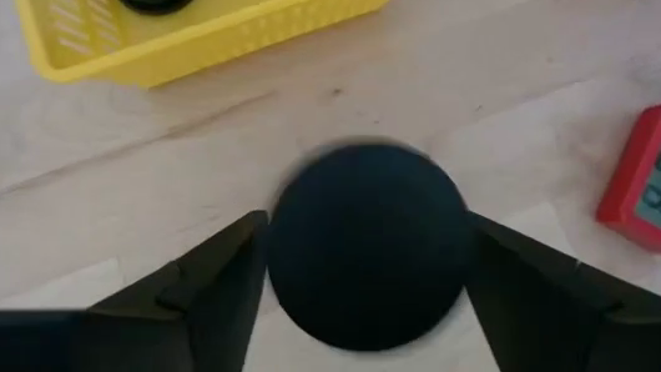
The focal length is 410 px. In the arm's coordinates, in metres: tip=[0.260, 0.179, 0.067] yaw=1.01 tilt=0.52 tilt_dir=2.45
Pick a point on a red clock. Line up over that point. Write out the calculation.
Red clock: at (659, 187)
Where the gripper would land: (359, 224)
Offset right in the picture ≈ 0.143 m
Offset up in the picture ≈ 0.015 m
Picture right, in the arm's axes = (cos(yaw), sin(yaw)) = (cos(1.01), sin(1.01)) = (0.532, 0.847)
Picture up, in the arm's axes = (-sin(yaw), cos(yaw)) = (-0.847, 0.532)
Move = offset right * picture right + offset up * picture up = 0.143 * (0.532, 0.847) + 0.015 * (-0.847, 0.532) = (0.063, 0.129) m
Target = tip + move = (0.260, 0.179) + (0.063, 0.129) = (0.323, 0.308) m
Distance to move = sqrt(0.063^2 + 0.129^2) = 0.144 m
Lined up to begin with (within 0.02 m)? 0.144 >= 0.02, so no
